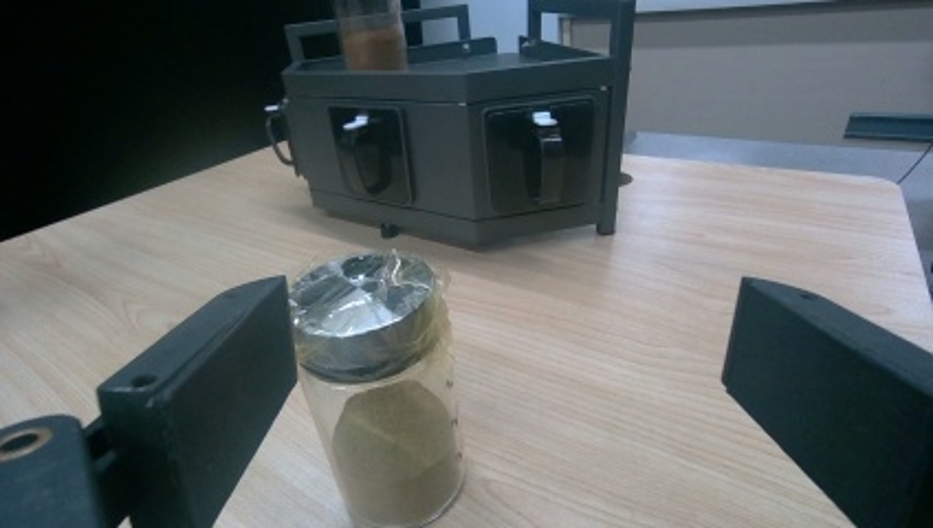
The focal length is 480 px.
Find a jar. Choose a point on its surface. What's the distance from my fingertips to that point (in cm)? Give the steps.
Where the fingertips would meet: at (503, 291), depth ~ 11.2 cm
Jar: at (381, 399), depth ~ 15.6 cm
Ahead = object depth - fingertip depth = 15.6 - 11.2 = 4.4 cm
Right of the fingertips ~ -3.6 cm
Down from the fingertips ~ 3.8 cm
Straight-line distance = sqrt(ahead**2 + right**2 + down**2) = sqrt(4.4**2 + (-3.6)**2 + 3.8**2) = 6.8 cm
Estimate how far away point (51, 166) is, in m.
0.685
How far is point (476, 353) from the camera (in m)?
0.285
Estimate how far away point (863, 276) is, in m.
0.321
